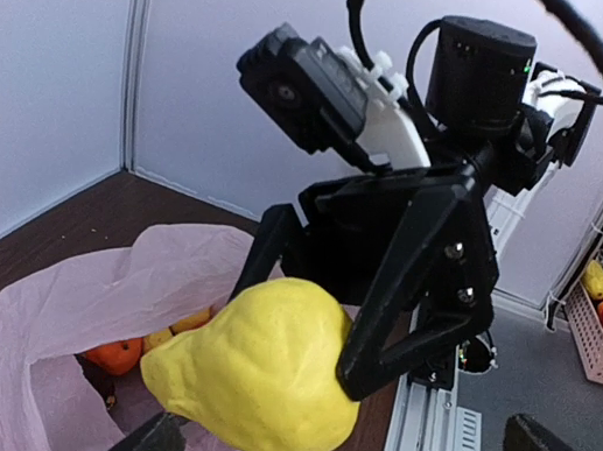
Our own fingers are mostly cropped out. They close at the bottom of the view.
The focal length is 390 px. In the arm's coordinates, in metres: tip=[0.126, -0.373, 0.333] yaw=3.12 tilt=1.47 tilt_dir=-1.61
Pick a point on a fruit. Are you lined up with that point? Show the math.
Fruit: pixel (252, 376)
Spot straight below the gripper: below the image
Error right in the image ≈ -0.027 m
Error up in the image ≈ 0.019 m
Image right, in the arm's axes = (cos(yaw), sin(yaw)) = (cos(3.12), sin(3.12)) = (-1.000, 0.022)
Image up, in the arm's axes = (-sin(yaw), cos(yaw)) = (-0.022, -1.000)
Move = error right × image right + error up × image up = -0.027 × (-1.000, 0.022) + 0.019 × (-0.022, -1.000) = (0.027, -0.020) m
Goal = tip + move = (0.126, -0.373) + (0.027, -0.020) = (0.153, -0.393) m
Distance to move = √(0.027² + (-0.020)²) = 0.034 m
Lined up (within 0.02 m)? 0.034 ≥ 0.02, so no
